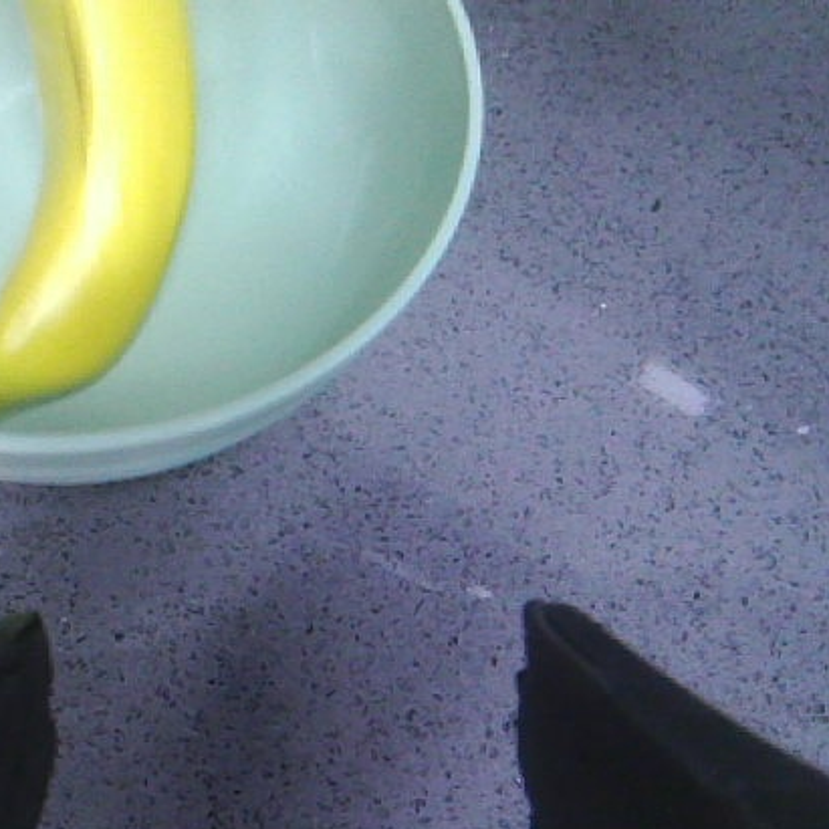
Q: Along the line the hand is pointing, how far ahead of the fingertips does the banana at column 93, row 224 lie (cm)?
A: Something like 15.5 cm.
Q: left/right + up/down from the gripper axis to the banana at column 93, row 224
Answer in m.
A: The in-plane displacement from the gripper axis to the banana at column 93, row 224 amounts to 0.045 m to the left and 0.036 m up.
